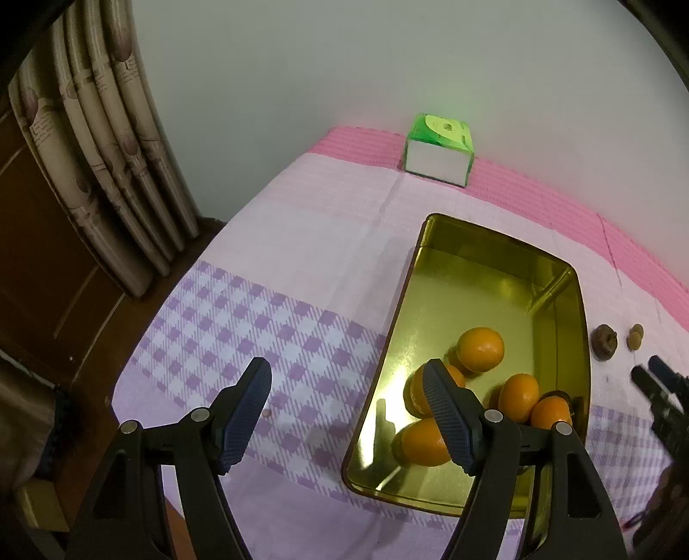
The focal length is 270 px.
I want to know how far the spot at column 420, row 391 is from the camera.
16.4 cm
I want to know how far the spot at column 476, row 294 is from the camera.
23.3 cm
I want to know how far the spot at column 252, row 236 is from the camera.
28.1 cm
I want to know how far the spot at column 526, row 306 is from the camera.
22.5 cm
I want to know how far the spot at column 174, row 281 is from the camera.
90.6 cm
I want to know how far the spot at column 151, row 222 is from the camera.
72.4 cm
